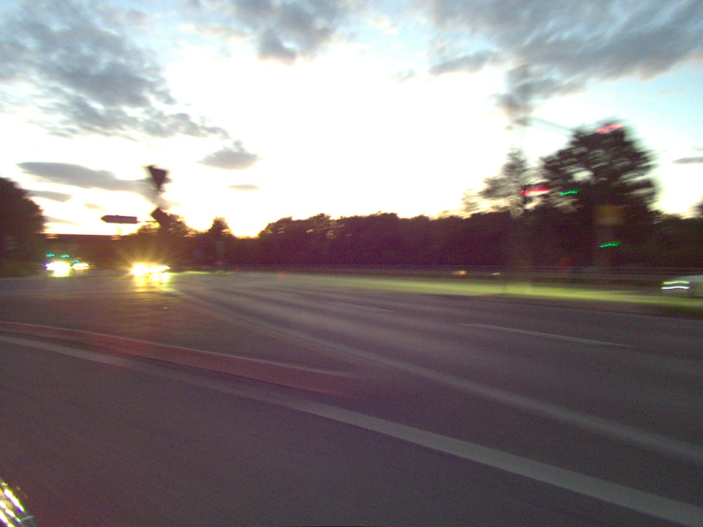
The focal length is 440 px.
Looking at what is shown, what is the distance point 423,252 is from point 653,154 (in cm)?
2403

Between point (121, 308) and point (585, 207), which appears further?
point (585, 207)

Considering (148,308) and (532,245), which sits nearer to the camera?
(148,308)

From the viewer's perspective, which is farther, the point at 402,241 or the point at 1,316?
the point at 402,241

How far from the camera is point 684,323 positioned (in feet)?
28.1

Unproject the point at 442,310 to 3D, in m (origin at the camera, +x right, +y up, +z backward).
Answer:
(2.43, -1.23, -11.82)

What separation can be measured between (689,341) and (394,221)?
1935 inches

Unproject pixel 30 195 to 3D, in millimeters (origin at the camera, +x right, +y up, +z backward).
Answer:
(-48444, 9920, -64512)

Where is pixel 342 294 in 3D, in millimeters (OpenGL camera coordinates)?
(-399, -1258, -18058)

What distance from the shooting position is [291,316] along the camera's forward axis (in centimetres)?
1120

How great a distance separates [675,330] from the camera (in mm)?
7993

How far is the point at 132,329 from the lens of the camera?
8170 mm

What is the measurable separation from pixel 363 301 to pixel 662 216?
86.2ft

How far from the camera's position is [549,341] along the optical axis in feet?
24.1

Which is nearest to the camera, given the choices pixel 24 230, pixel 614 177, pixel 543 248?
pixel 614 177

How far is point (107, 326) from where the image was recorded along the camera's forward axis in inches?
332

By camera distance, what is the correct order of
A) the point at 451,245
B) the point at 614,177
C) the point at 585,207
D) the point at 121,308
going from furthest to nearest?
the point at 451,245, the point at 585,207, the point at 614,177, the point at 121,308

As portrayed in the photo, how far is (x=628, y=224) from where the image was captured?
98.2 feet

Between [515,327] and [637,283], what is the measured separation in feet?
75.1

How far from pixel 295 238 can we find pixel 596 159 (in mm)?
48292

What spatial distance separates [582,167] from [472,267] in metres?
10.7

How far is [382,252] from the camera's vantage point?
53436mm

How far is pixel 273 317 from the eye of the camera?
10997 mm
